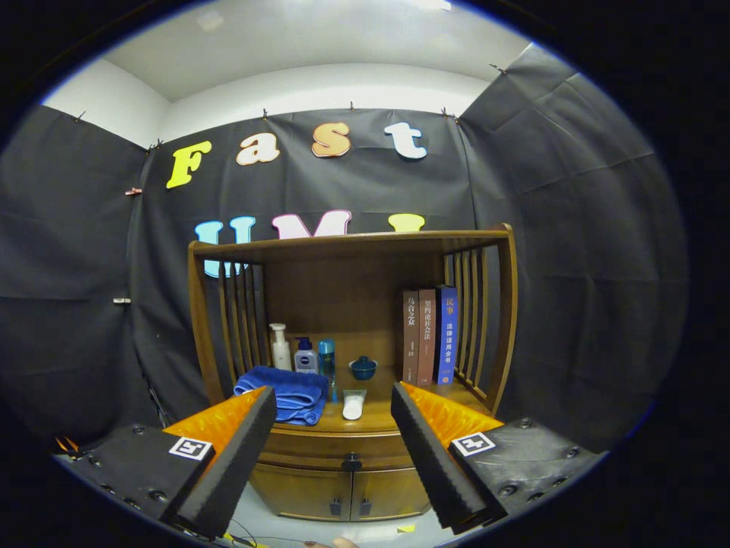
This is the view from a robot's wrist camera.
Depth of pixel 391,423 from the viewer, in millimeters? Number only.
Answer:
382
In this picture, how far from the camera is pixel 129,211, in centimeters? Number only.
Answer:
87.2
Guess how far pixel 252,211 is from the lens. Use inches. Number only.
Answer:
40.2
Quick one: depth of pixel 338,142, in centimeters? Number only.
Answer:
108.4
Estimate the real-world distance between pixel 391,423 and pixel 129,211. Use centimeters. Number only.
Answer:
161.1
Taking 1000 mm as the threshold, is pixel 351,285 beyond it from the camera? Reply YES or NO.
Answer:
NO
